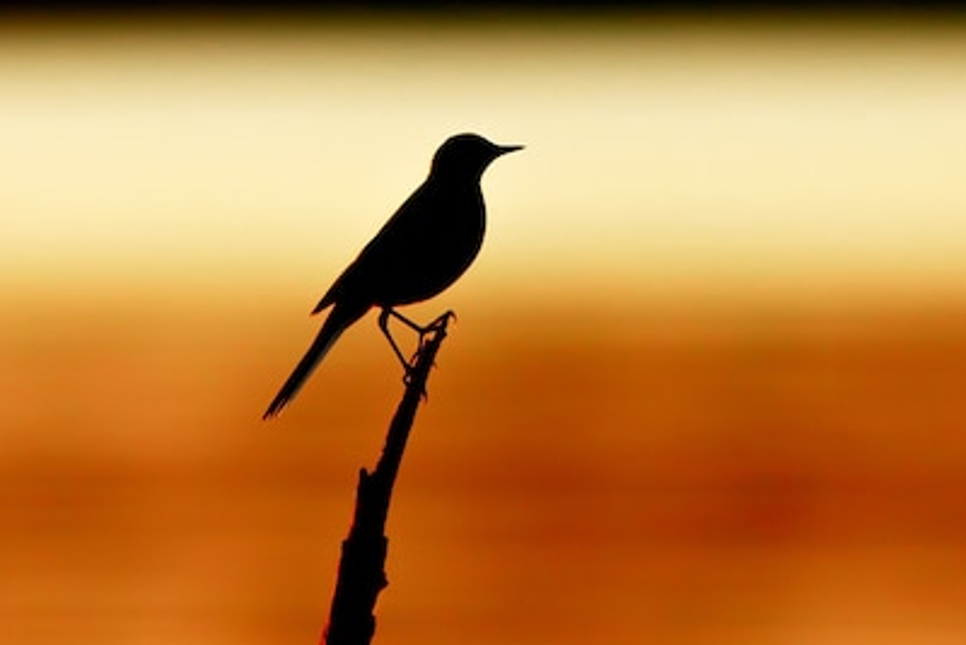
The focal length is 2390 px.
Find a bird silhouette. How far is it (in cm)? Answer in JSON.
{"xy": [409, 254], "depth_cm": 112.9}
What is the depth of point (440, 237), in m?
1.126
